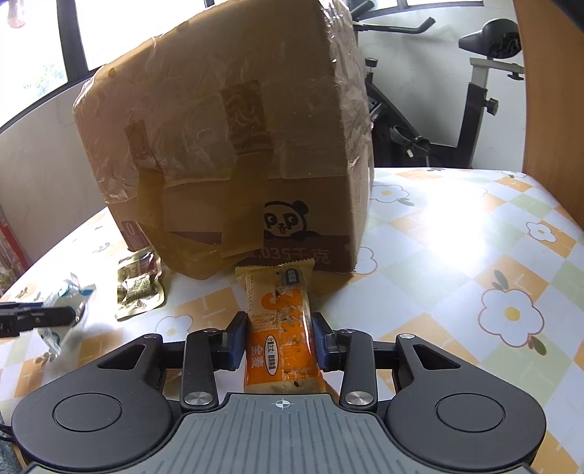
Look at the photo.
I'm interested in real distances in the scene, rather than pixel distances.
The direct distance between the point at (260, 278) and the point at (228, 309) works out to eight centimetres.
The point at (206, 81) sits sixteen centimetres from the camera.
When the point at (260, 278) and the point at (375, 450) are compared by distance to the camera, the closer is the point at (375, 450).
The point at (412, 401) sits five centimetres from the camera.
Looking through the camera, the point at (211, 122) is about eighteen centimetres away.
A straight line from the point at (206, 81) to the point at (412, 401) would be twenty-one centimetres long.
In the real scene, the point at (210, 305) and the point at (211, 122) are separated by fifteen centimetres, point to point.
